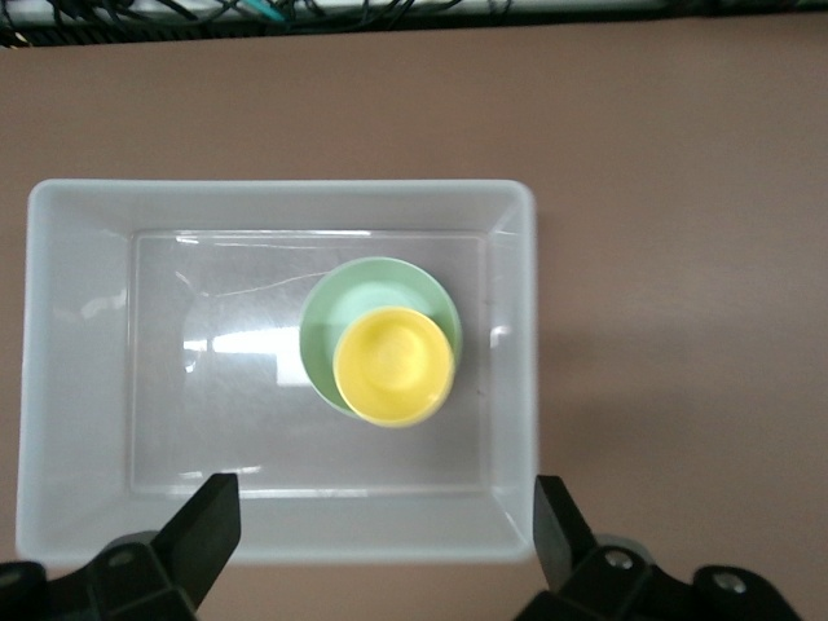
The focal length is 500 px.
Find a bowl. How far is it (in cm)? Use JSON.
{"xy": [348, 303], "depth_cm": 41.1}
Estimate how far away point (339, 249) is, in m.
0.417
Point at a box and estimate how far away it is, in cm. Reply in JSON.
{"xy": [78, 388], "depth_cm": 35.1}
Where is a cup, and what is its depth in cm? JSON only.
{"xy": [393, 368], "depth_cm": 35.9}
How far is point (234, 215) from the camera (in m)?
0.386
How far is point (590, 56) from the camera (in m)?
0.431
